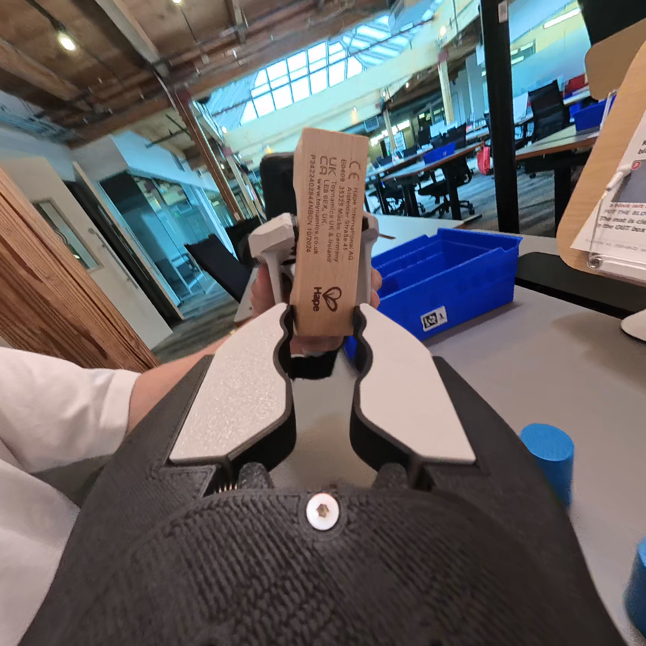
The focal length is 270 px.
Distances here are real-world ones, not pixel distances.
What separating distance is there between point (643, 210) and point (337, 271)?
316 mm

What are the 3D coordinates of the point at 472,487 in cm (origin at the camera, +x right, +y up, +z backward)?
(3.2, -3.5, -5.7)

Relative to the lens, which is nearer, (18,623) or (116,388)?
(18,623)

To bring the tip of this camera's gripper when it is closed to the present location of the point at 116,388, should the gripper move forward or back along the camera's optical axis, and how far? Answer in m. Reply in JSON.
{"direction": "forward", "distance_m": 0.214}

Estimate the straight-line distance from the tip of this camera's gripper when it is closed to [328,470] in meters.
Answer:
0.233

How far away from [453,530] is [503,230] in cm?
96.6

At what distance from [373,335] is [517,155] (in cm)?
233.9

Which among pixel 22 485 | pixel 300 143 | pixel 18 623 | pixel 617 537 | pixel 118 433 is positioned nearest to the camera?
pixel 300 143

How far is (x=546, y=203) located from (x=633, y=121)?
3428 millimetres

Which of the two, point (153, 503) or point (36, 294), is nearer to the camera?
point (153, 503)

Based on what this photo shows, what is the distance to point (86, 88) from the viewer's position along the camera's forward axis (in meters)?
3.693

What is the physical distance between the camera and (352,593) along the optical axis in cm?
4.1

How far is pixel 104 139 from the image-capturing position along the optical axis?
3.976 m

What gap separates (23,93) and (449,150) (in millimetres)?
5139

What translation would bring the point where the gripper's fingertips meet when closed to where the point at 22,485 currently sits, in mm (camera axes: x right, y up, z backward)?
(-300, -169, -125)

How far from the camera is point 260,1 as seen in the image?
357.5cm

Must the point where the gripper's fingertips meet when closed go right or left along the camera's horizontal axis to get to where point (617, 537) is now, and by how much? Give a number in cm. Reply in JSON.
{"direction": "right", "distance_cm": 19.7}

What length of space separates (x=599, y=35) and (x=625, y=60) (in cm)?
17.6

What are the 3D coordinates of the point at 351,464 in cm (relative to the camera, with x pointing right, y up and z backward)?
(3.2, -15.6, -29.9)

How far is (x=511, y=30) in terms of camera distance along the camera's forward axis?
4.890 metres

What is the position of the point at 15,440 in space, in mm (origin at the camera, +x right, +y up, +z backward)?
(-337, -129, -296)

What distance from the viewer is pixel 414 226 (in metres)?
0.991

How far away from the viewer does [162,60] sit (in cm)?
352.0

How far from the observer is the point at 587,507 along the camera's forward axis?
199 mm

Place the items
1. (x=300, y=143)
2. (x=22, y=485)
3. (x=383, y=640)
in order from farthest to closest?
(x=22, y=485)
(x=300, y=143)
(x=383, y=640)

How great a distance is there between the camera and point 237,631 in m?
0.038

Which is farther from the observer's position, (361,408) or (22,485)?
(22,485)
